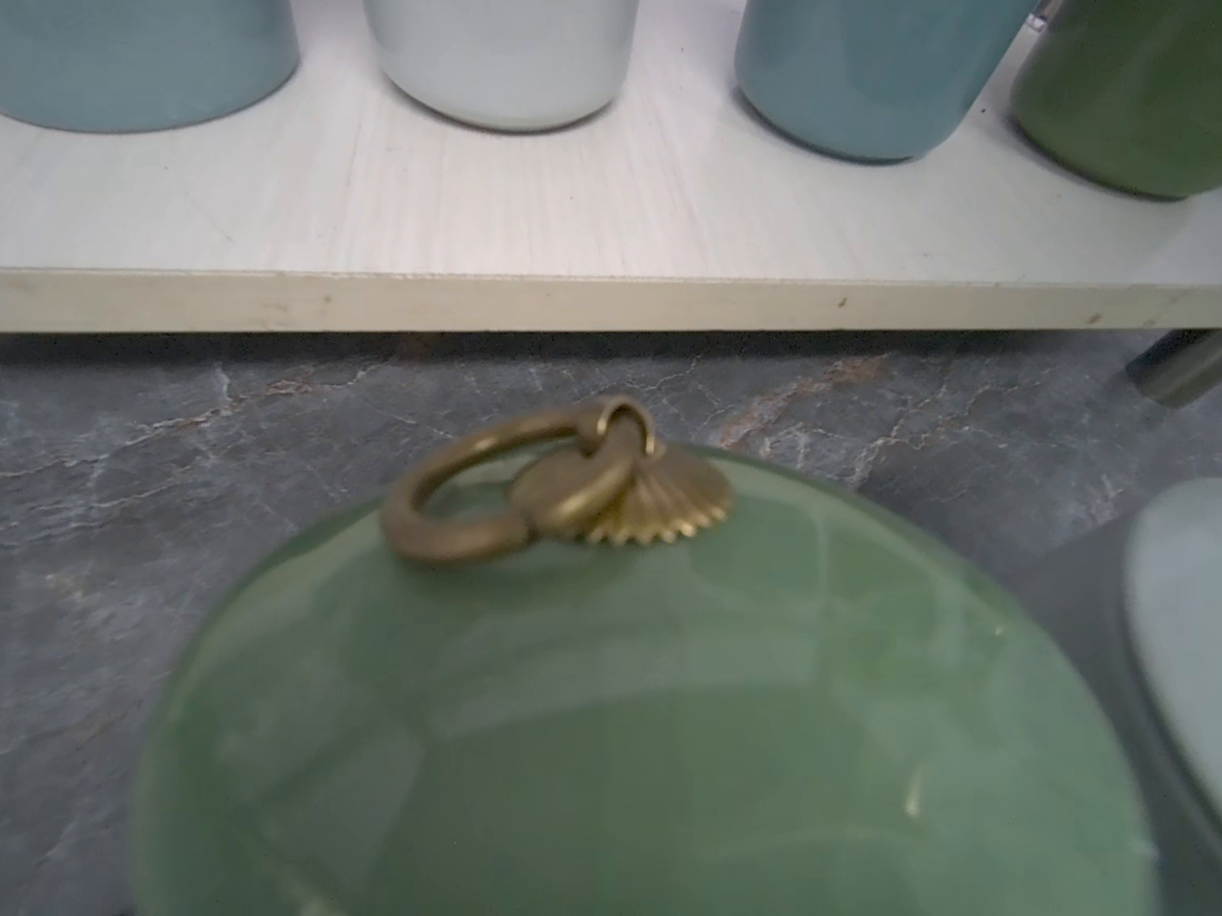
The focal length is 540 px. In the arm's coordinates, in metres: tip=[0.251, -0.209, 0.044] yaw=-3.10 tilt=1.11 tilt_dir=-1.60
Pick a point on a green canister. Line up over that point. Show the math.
Green canister: pixel (1181, 64)
Going straight down, the gripper lands at: (576, 764)
Error right in the picture ≈ 0.153 m
Error up in the picture ≈ 0.148 m
Picture right, in the arm's axes = (cos(yaw), sin(yaw)) = (cos(-3.10), sin(-3.10)) = (-0.999, -0.042)
Picture up, in the arm's axes = (-sin(yaw), cos(yaw)) = (0.042, -0.999)
Move = error right × picture right + error up × picture up = 0.153 × (-0.999, -0.042) + 0.148 × (0.042, -0.999) = (-0.147, -0.154) m
Target = tip + move = (0.251, -0.209) + (-0.147, -0.154) = (0.104, -0.363) m
Length of the move = √((-0.147)² + (-0.154)²) = 0.213 m
Already lined up (within 0.02 m)? 0.213 ≥ 0.02, so no
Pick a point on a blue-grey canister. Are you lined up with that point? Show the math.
Blue-grey canister: pixel (869, 51)
Going straight down, the gripper lands at: (576, 764)
Error right in the picture ≈ 0.063 m
Error up in the picture ≈ 0.141 m
Picture right, in the arm's axes = (cos(yaw), sin(yaw)) = (cos(-3.10), sin(-3.10)) = (-0.999, -0.042)
Picture up, in the arm's axes = (-sin(yaw), cos(yaw)) = (0.042, -0.999)
Move = error right × picture right + error up × picture up = 0.063 × (-0.999, -0.042) + 0.141 × (0.042, -0.999) = (-0.057, -0.144) m
Target = tip + move = (0.251, -0.209) + (-0.057, -0.144) = (0.194, -0.353) m
Length of the move = √((-0.057)² + (-0.144)²) = 0.155 m
Lined up (within 0.02 m)? 0.155 ≥ 0.02, so no
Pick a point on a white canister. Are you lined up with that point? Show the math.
White canister: pixel (504, 44)
Going straight down, the gripper lands at: (576, 764)
Error right in the picture ≈ -0.031 m
Error up in the picture ≈ 0.130 m
Picture right, in the arm's axes = (cos(yaw), sin(yaw)) = (cos(-3.10), sin(-3.10)) = (-0.999, -0.042)
Picture up, in the arm's axes = (-sin(yaw), cos(yaw)) = (0.042, -0.999)
Move = error right × picture right + error up × picture up = -0.031 × (-0.999, -0.042) + 0.130 × (0.042, -0.999) = (0.036, -0.129) m
Target = tip + move = (0.251, -0.209) + (0.036, -0.129) = (0.287, -0.338) m
Length of the move = √(0.036² + (-0.129)²) = 0.134 m
Lined up (within 0.02 m)? 0.134 ≥ 0.02, so no
